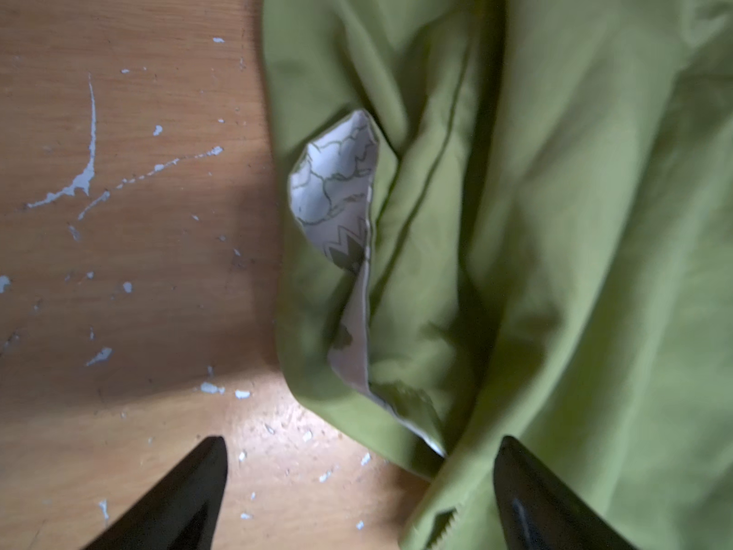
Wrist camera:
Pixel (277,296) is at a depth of 152 millimetres.
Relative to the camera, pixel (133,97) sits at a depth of 135 millimetres.
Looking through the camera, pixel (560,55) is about 109 millimetres away.
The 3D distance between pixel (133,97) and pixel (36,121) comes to 39 millimetres.
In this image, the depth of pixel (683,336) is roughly 147 millimetres.
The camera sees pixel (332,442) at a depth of 164 millimetres.
